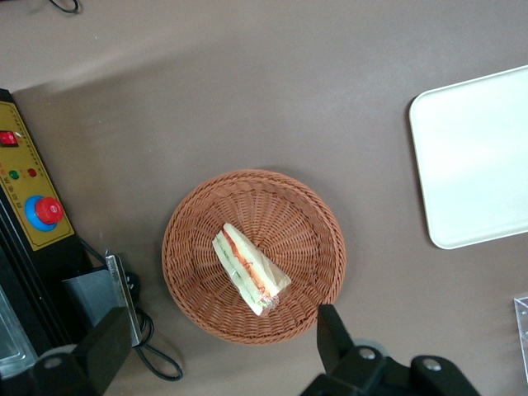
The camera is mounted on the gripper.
(1) Which one is the better candidate to cover up the other by being placed over it, the sandwich or the basket near (x=277, y=212)?
A. the basket
B. the sandwich
Solution: A
(2) Would a sticker reading 'bigger of the pair' be misplaced if it went on the sandwich rather than the basket near (x=277, y=212)?
A. no
B. yes
Solution: B
